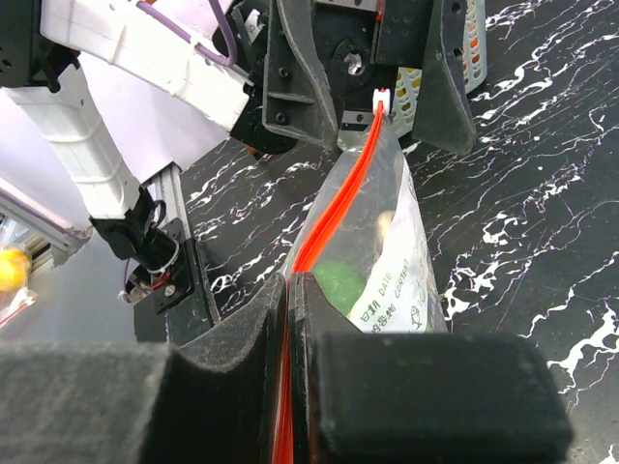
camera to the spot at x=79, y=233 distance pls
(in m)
0.862 m

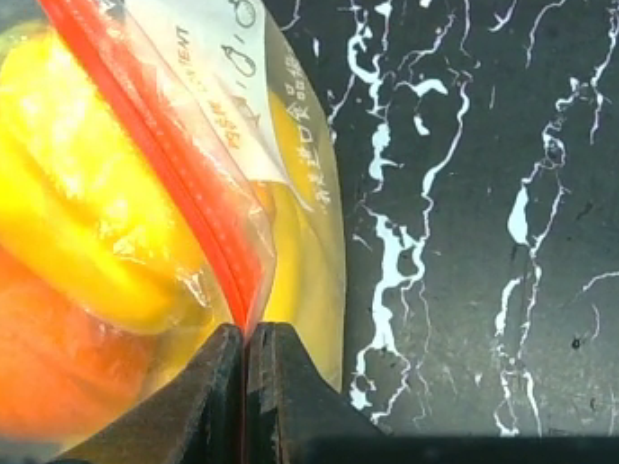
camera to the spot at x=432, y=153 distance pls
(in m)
0.338 m

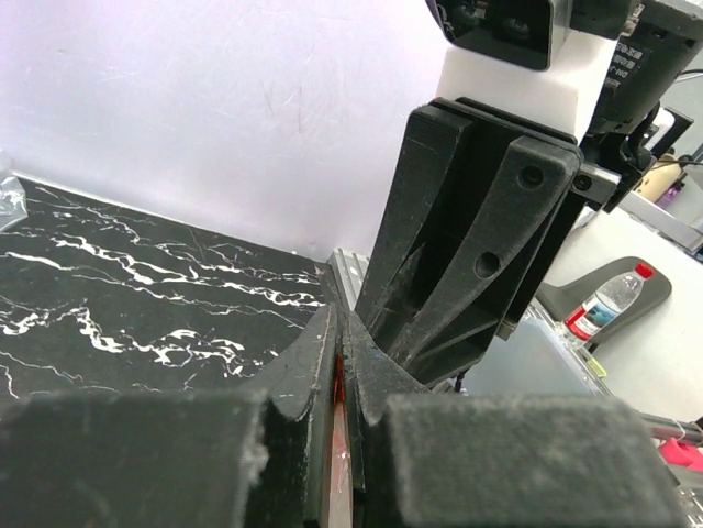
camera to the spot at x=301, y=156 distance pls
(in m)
0.635 m

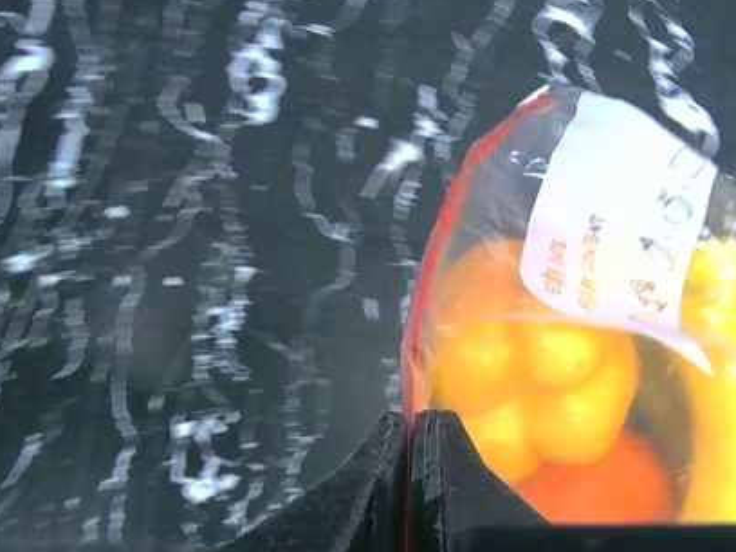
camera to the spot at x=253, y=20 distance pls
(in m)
0.393 m

